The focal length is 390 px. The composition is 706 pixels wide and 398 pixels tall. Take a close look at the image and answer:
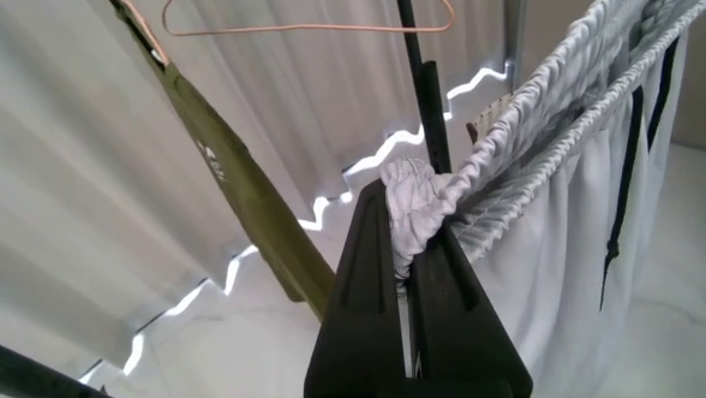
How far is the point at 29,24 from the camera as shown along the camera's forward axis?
856mm

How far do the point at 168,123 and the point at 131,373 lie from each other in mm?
845

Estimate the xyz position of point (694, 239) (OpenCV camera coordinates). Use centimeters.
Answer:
(96.1, 11.5, 107.1)

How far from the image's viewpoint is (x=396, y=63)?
1.50 meters

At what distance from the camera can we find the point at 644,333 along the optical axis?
37.43 inches

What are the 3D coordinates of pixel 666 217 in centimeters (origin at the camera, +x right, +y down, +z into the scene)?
(94.0, 5.4, 114.1)

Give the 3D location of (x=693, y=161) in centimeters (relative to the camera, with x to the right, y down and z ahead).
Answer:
(110.7, -12.1, 123.9)

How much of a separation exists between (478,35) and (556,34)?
41.8 centimetres

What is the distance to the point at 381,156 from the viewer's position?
1.69m

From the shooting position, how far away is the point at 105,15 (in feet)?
3.04

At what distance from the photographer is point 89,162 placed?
105.4 centimetres

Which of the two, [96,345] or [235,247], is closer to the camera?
[96,345]

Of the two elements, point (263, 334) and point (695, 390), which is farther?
point (263, 334)

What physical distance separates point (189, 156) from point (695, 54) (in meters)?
1.54

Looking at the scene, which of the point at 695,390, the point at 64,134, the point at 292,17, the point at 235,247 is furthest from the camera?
the point at 235,247

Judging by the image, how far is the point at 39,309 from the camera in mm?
1116

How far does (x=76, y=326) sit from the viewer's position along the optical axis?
1.20m

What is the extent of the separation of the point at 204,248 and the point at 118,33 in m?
0.72

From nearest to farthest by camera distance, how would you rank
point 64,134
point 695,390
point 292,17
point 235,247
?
point 695,390 → point 64,134 → point 292,17 → point 235,247

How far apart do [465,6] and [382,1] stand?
1.584 feet

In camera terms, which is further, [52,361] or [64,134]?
[52,361]

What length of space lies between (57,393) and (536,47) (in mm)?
1712

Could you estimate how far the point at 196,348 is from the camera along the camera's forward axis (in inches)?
50.89
